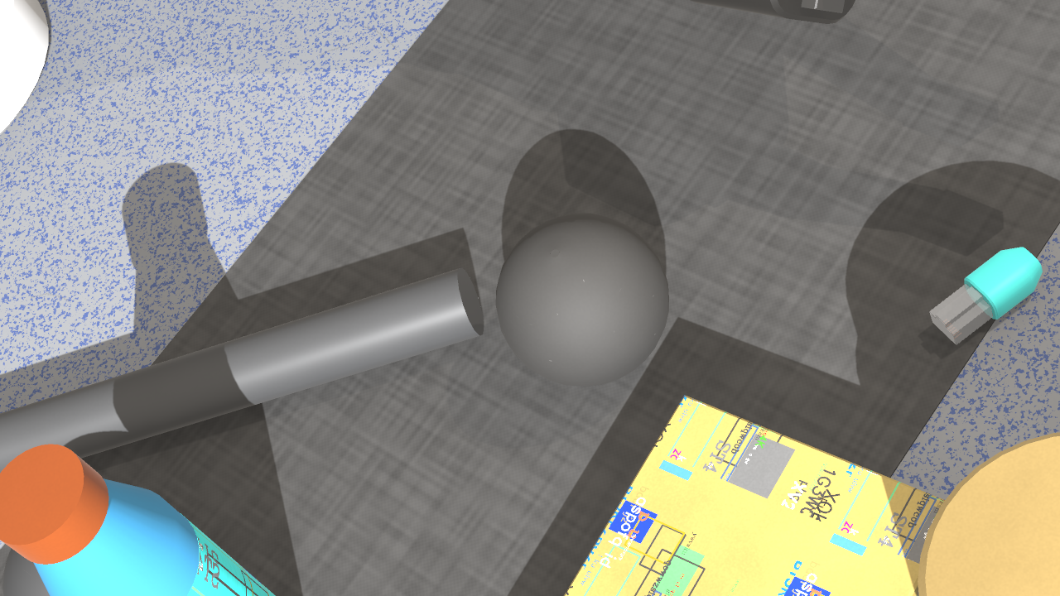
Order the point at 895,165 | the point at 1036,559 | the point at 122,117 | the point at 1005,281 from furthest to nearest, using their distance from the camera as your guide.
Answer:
the point at 122,117 → the point at 895,165 → the point at 1005,281 → the point at 1036,559

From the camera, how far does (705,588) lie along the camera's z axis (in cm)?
50.8

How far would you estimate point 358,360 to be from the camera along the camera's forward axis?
61.8cm

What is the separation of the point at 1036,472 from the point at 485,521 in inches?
8.62

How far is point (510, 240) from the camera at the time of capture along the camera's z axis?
645mm

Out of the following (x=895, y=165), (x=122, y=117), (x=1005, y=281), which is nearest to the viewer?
(x=1005, y=281)

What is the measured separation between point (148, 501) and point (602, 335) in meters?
0.148

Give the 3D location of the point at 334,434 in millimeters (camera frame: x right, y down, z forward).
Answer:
(-69, 48, 625)

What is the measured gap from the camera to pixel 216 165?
71.6cm

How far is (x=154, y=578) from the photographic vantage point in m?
0.501

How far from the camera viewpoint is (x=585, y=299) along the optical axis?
1.825 ft

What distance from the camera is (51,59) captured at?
0.785 meters

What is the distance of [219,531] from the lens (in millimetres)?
620

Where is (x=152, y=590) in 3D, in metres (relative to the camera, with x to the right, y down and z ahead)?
(-0.106, 0.082, 0.502)

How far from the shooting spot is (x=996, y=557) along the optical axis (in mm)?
407

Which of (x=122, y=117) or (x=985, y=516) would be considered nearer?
(x=985, y=516)

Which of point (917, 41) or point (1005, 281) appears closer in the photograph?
point (1005, 281)

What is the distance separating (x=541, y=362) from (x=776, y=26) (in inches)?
6.75

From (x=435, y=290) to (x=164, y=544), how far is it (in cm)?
14.7

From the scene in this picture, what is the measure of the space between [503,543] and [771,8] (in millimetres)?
190

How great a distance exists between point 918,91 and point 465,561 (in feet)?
0.737

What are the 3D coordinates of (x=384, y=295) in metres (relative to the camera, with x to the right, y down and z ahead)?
(-0.050, -0.001, 0.619)
